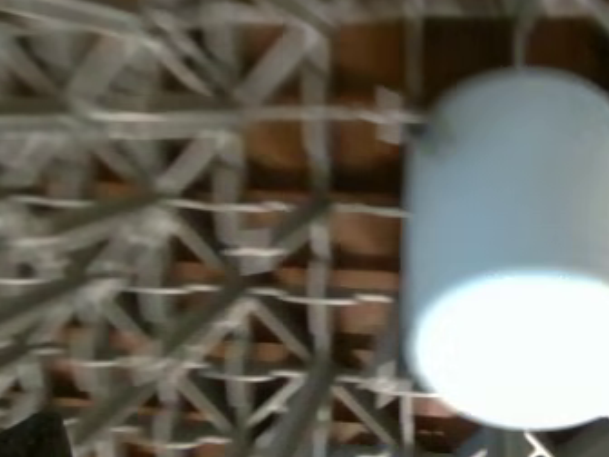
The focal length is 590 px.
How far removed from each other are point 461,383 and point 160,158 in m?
0.17

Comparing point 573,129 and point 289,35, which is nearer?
point 573,129

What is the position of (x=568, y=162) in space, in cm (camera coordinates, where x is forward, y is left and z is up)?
(14.5, -6.6, 1.7)

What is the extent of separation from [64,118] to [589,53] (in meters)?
0.21

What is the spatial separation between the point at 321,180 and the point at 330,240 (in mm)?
26

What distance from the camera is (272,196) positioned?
9.78 inches

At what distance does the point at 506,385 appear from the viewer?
134 millimetres

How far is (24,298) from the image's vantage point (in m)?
0.25

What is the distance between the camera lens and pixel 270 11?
0.23 meters

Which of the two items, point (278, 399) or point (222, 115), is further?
point (278, 399)

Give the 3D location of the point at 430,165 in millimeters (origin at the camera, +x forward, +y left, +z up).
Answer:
(171, -37, 18)

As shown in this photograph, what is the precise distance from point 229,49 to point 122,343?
0.14m

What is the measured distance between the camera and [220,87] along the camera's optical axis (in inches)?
9.48

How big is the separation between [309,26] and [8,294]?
0.19m

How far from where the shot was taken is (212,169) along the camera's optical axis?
0.822ft

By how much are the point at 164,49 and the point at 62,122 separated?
56mm

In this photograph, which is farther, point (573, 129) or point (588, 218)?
point (573, 129)

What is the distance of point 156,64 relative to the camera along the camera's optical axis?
243mm

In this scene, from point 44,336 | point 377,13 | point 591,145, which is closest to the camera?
point 591,145

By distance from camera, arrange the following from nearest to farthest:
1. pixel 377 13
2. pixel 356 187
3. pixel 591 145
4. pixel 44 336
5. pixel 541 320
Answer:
pixel 541 320, pixel 591 145, pixel 377 13, pixel 356 187, pixel 44 336

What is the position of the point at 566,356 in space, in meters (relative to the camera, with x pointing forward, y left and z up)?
(0.127, -0.059, -0.029)

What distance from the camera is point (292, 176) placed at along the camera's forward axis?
0.25 metres

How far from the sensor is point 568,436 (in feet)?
0.78
